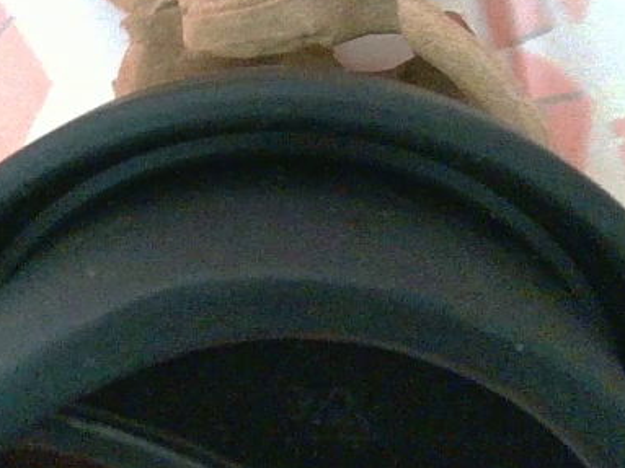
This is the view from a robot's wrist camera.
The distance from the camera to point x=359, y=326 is 2.3 inches.
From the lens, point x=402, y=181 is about 3.0 inches away.
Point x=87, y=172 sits 2.9 inches from the camera.
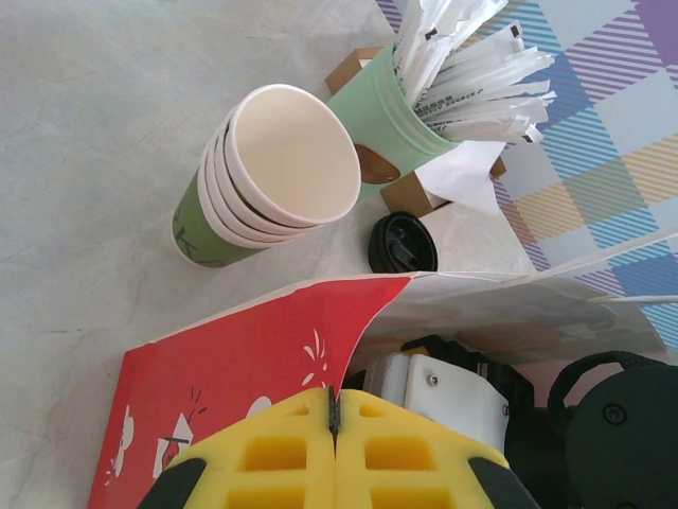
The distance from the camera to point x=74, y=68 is 13.1 inches.
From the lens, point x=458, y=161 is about 22.2 inches away.
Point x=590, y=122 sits 24.1 inches from the camera.
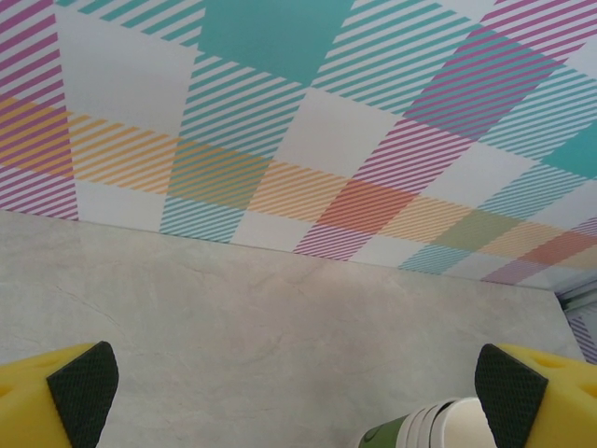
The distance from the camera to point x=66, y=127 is 12.0 inches.
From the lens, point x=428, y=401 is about 18.5 inches away.
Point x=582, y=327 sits 27.9 inches from the camera.
